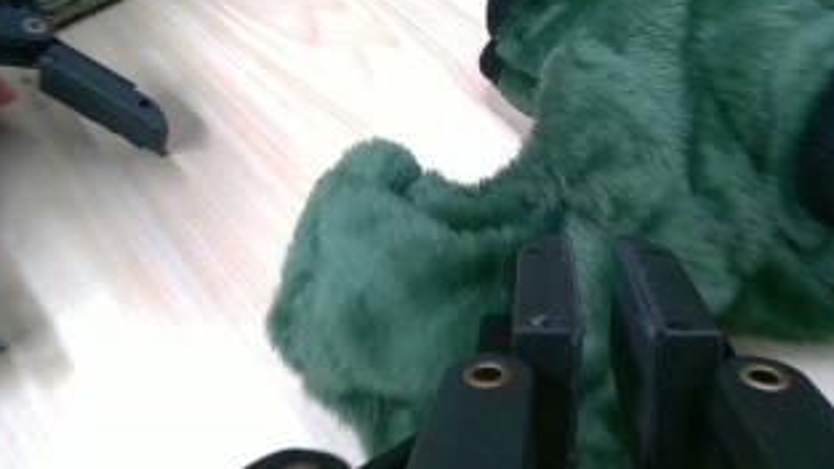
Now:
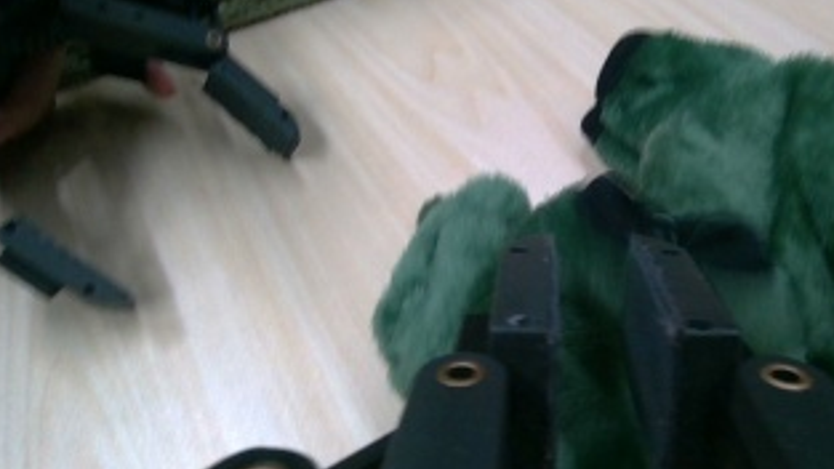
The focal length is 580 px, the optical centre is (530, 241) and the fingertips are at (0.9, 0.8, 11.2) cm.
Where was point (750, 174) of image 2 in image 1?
[658, 84]
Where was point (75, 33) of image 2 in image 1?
out of view
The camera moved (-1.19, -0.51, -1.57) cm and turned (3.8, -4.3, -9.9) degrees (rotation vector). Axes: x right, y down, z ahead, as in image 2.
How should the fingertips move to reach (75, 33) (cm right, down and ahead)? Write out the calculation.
Same point in image 1: out of view, so can't triangulate
Depth ~ 19.4 cm
Right of the camera ~ -15.4 cm
Down from the camera ~ -7.1 cm
Offset = (right, down, depth) - fingertips = (-15.4, -7.1, 19.4) - (0.9, 0.8, 11.2) = (-16.3, -7.9, 8.2) cm
Is that point where the fingertips would close? no
